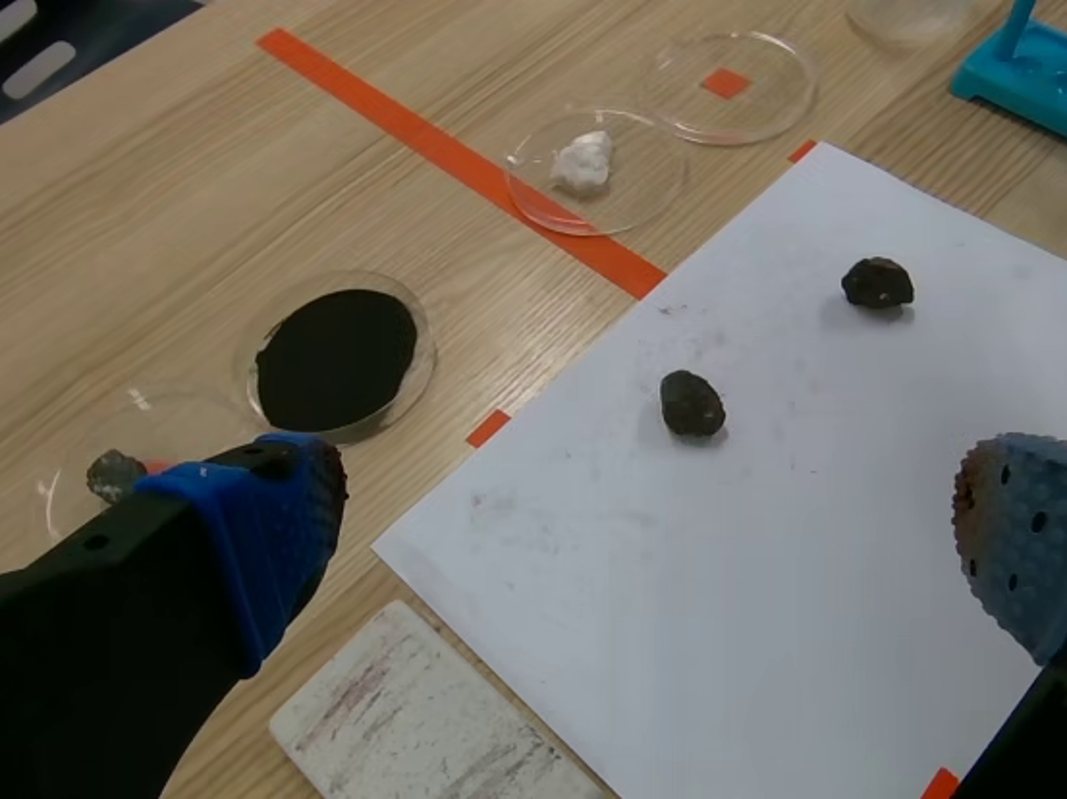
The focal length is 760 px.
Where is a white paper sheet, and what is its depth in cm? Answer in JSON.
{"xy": [739, 618], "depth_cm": 27.6}
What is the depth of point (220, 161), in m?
0.426
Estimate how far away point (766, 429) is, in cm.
31.2
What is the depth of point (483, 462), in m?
0.317
